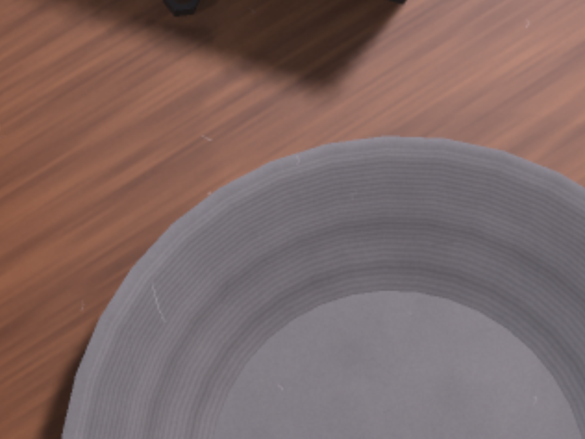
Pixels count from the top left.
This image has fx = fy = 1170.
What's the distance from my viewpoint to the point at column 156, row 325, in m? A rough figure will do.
0.30 m

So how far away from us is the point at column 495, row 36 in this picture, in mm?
347 mm

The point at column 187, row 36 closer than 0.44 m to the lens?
yes

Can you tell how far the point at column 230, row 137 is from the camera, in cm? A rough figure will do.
33 cm

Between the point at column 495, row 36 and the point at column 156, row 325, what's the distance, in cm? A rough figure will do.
13 cm

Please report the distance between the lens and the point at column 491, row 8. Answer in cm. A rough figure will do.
35 cm

